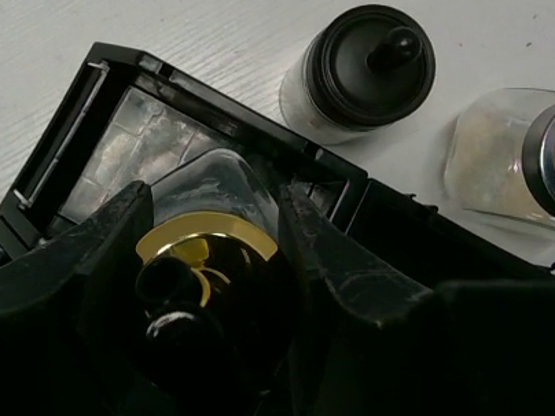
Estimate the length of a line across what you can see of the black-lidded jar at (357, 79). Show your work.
Physical size ≈ 5.7 cm
Endpoints: (316, 38), (397, 119)
Apparent size = √((397 − 316)² + (119 − 38)²) = 115 px
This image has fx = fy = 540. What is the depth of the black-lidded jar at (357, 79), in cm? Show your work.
Depth = focal length × physical size ÷ apparent size = 540 × 5.7 ÷ 115 = 26.8 cm
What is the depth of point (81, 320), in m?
0.090
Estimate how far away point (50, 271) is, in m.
0.085
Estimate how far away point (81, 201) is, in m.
0.356
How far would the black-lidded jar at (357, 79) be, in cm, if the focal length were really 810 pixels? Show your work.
Depth = focal length × physical size ÷ apparent size = 810 × 5.7 ÷ 115 = 40.1 cm
